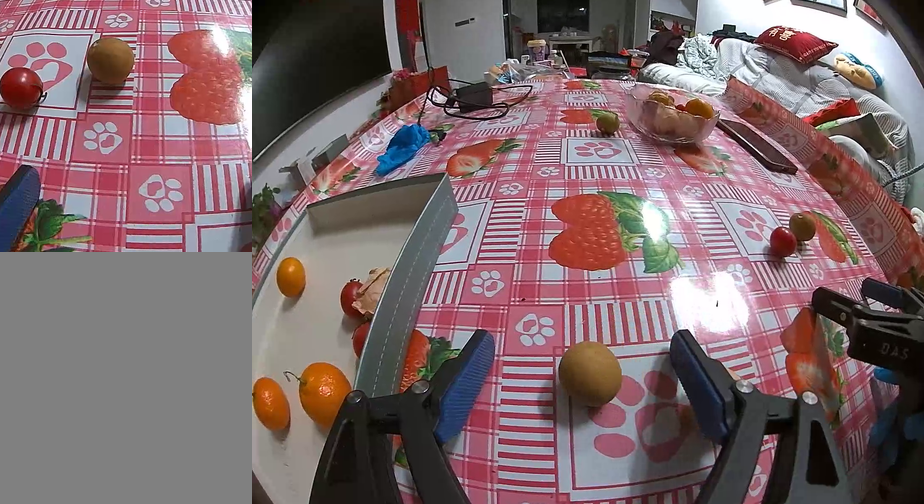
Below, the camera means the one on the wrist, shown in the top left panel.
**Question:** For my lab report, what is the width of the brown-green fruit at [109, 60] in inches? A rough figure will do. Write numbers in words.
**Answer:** one inch

